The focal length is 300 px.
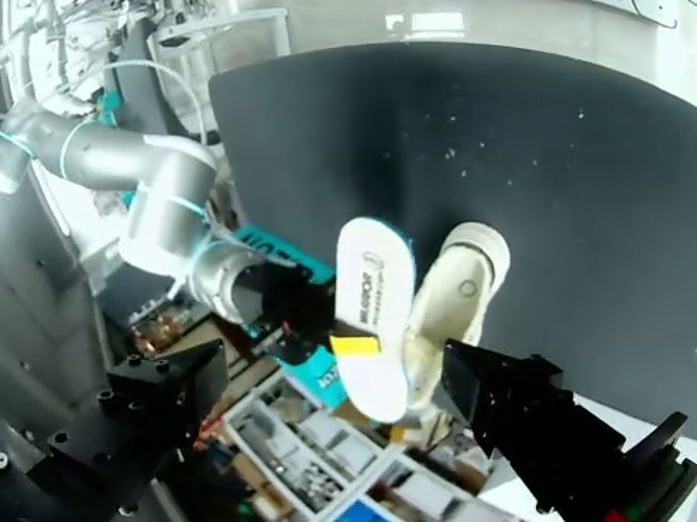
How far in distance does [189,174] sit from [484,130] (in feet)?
1.07

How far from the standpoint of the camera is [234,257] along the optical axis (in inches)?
13.62

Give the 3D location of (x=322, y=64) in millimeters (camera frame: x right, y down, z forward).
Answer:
(-31, -243, 310)

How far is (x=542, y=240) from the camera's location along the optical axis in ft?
0.83

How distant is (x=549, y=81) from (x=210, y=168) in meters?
0.38

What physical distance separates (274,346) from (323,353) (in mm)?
202

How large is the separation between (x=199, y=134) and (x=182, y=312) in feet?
10.71

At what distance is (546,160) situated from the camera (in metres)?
0.21

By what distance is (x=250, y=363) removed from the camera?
277.4cm

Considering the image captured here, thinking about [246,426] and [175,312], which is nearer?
[246,426]

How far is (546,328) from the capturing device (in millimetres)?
300

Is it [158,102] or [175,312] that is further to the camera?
[175,312]

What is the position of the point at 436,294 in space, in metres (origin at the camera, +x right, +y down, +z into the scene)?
(0.112, 0.043, 0.367)

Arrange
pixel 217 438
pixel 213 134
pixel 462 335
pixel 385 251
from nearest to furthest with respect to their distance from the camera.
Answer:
pixel 385 251 < pixel 462 335 < pixel 213 134 < pixel 217 438

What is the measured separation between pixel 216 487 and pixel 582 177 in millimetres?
2915

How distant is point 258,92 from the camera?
42.5 centimetres

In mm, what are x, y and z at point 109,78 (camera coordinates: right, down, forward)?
(-1954, -1471, 1484)

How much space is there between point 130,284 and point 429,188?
1.81m

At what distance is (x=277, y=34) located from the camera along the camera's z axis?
1.13m

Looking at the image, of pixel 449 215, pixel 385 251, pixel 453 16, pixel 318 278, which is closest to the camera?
pixel 385 251

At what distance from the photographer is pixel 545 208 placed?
23.3cm

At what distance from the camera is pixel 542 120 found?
18.9 centimetres

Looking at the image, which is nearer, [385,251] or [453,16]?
[385,251]
